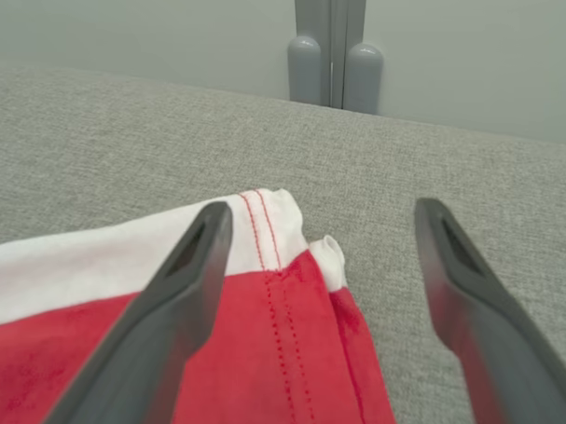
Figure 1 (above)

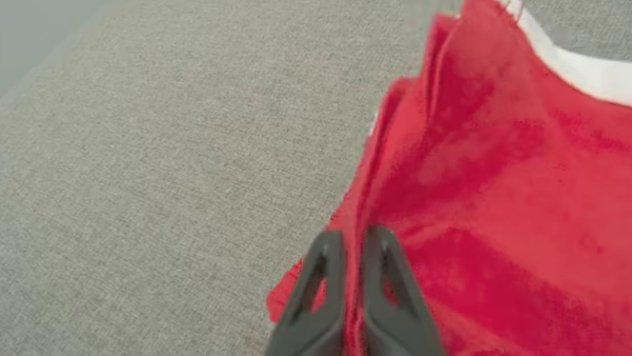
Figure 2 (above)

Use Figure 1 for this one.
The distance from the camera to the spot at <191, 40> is fifty-four centimetres.
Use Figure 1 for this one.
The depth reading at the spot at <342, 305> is fifteen centimetres.
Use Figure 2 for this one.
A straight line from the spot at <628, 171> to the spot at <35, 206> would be thirty centimetres long.
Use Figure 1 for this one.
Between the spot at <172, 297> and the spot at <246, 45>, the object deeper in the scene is the spot at <246, 45>.
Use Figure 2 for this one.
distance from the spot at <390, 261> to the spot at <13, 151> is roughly thirty-five centimetres
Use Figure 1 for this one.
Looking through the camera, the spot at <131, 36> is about fifty-six centimetres away.
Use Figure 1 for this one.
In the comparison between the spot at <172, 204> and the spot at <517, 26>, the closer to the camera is the spot at <172, 204>.
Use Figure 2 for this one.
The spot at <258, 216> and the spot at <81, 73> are twenty-five centimetres apart.
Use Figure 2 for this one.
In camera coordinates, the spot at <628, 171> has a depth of seventeen centimetres.
